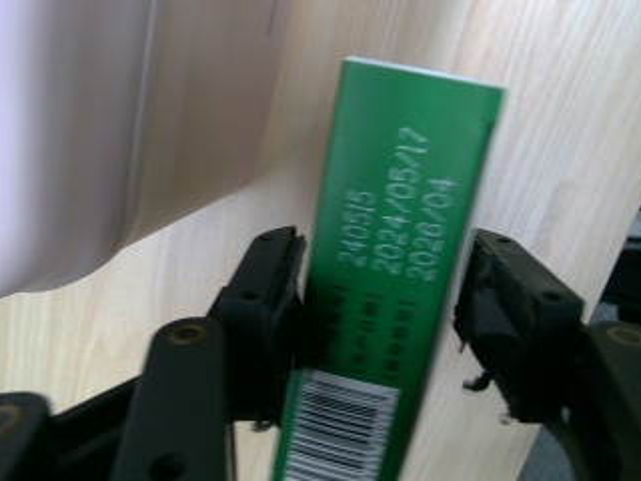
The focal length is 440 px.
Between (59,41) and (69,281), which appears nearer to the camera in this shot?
(59,41)

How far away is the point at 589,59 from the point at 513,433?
20.1cm

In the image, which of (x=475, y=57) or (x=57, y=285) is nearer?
(x=57, y=285)

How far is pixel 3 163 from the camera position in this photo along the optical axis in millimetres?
77

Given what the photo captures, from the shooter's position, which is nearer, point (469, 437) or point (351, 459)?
point (351, 459)

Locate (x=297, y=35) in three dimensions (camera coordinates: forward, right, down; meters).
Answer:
(0.203, -0.010, -0.096)

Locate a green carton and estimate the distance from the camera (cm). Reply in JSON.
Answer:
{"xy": [399, 211], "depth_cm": 8.0}

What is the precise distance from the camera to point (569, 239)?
0.212 m

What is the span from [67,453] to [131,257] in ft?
0.647

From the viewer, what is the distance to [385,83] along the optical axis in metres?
0.075

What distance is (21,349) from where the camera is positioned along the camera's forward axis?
274 millimetres

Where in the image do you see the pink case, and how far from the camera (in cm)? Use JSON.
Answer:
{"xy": [27, 141], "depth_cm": 7.8}

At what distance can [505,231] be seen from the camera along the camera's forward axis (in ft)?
0.705

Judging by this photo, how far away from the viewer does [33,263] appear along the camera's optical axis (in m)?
0.087

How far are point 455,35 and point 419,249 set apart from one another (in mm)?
154

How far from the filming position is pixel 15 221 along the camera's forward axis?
0.267 feet

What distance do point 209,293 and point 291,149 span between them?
0.093 metres

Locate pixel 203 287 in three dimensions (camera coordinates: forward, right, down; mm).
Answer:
(245, -65, 26)

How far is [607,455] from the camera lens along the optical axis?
60 mm
